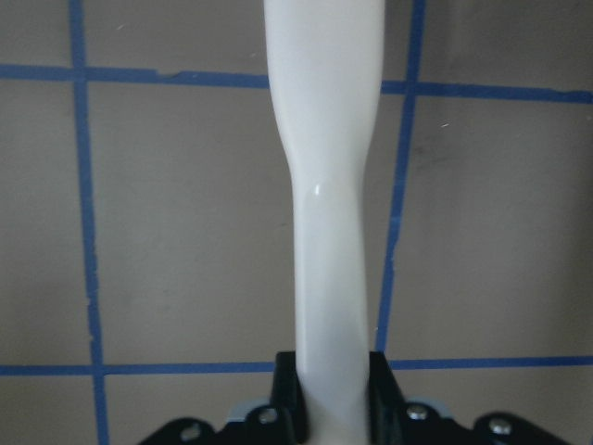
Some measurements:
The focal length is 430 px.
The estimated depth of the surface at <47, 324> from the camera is 358 millimeters.
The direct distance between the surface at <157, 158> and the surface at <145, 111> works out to 35 millimeters.
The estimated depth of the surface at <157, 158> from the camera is 330 millimeters.
